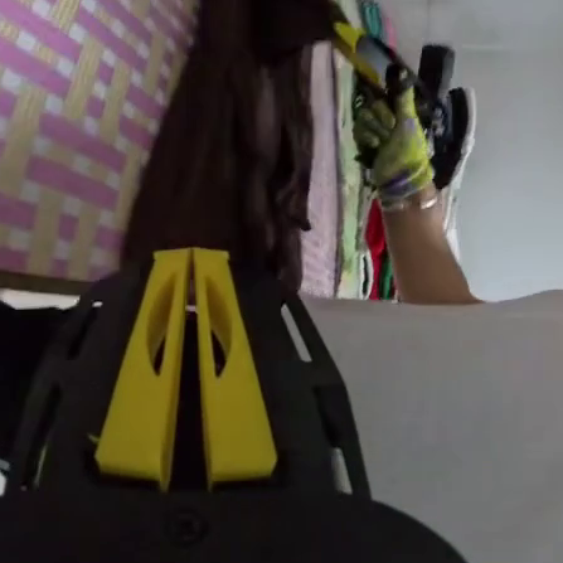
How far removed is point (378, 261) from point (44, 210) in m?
1.175

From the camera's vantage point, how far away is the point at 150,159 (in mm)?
254

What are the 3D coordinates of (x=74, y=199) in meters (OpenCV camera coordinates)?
(-0.127, -0.050, 0.190)

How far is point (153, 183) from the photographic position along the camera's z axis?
0.837 feet

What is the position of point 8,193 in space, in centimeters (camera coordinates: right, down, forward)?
(-14.2, -4.5, 14.5)

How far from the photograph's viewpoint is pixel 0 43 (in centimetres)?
11.8

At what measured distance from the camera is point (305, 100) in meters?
0.562

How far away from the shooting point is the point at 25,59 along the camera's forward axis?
136 mm

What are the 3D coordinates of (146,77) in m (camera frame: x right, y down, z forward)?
(-0.100, -0.161, 0.234)

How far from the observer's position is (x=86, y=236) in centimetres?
20.2

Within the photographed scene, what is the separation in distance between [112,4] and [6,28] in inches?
3.82

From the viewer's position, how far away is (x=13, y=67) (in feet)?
0.427

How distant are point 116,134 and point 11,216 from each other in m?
0.100

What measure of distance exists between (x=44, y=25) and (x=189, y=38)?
0.555 ft

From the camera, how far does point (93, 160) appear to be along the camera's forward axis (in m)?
0.200

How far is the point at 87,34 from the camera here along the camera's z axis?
0.172 m
